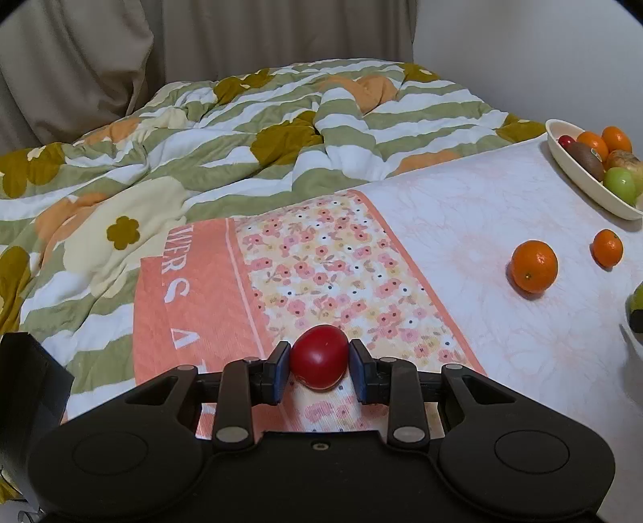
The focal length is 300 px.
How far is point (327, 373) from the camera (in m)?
0.14
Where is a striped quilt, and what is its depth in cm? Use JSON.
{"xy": [264, 140], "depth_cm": 59.1}
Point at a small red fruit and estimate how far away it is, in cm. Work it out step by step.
Pixel: (320, 353)
Edge pixels: (303, 383), (338, 328)
Size in the image = √((338 − 303)² + (383 − 328)²) = 65 px
True size ≈ 3.3 cm
Depth = focal length × true size / size in the image = 300 × 3.3 / 65 = 15.2 cm
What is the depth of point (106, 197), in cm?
53.7
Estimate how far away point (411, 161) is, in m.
0.53
